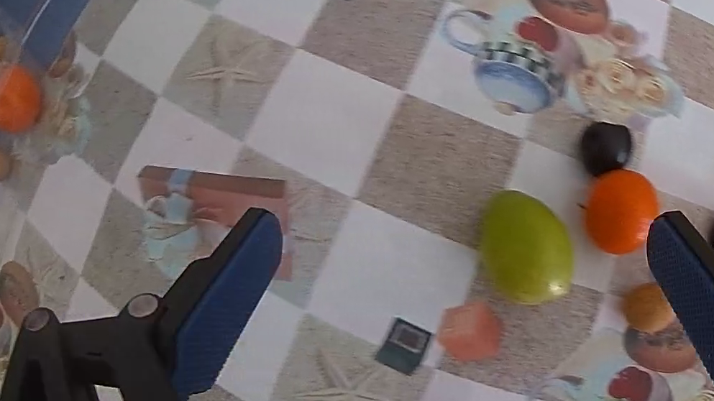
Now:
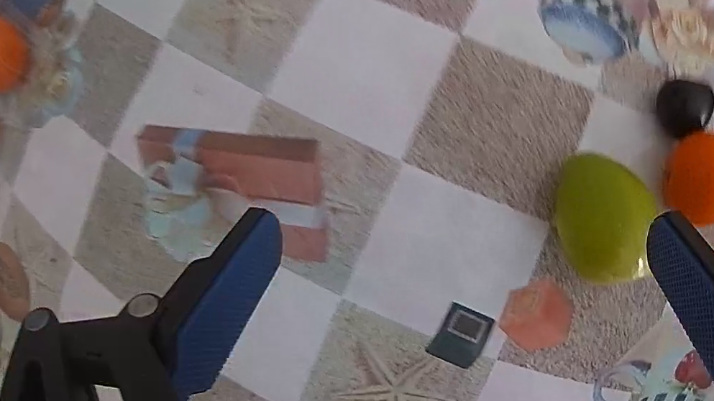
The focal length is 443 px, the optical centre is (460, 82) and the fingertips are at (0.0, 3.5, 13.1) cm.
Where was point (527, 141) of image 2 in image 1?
[460, 182]
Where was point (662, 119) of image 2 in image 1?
[584, 160]
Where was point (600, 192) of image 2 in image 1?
[522, 225]
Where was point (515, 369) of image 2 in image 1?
[453, 378]
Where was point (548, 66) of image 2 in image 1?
[481, 117]
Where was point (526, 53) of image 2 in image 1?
[461, 107]
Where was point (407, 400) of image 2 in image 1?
out of view
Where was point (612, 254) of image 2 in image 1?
[533, 279]
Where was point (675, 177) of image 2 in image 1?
[590, 211]
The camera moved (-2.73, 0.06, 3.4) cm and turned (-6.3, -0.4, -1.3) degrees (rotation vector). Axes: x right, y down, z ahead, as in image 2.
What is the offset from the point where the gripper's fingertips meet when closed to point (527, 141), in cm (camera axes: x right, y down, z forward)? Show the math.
In image 1: (460, 182)
Lens distortion: small
Without the rotation = (460, 182) rotated by (6.3, 0.4, 1.3) degrees = (461, 132)
Shift in x = 461 - 527 = -66 px
Pixels from centre = 461 - 460 = 1 px
Depth = (focal length × move right - pixels from centre × move ahead) / shift = (443 × (-2.73) - 1 × 3.4) / (-66) = (-1209.39 - 3.4) / (-66) = -1212.79 / (-66) = 18.4 cm
Right of the camera = (x - centre x) × depth / focal length = (527 - 460) × 18.4 / 443 = 2.8 cm
Down from the camera = (y - centre y) × depth / focal length = (141 - 82) × 18.4 / 443 = 2.5 cm
From the fingertips = (right, down, depth) - fingertips = (2.8, 2.5, 18.4) - (0.0, 3.5, 13.1) = (2.8, -1.0, 5.3) cm
If I closed now, would that point be between the fingertips? no
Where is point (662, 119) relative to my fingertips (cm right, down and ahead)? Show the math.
In image 1: (584, 160)
Lens distortion: too large to triangulate
Depth by eye ≈ 18.2 cm
Right of the camera ≈ 9.0 cm
Down from the camera ≈ 1.7 cm
From the fingertips = (right, down, depth) - fingertips = (9.0, 1.7, 18.2) - (0.0, 3.5, 13.1) = (9.0, -1.8, 5.1) cm
If I closed now, would that point be between the fingertips? no
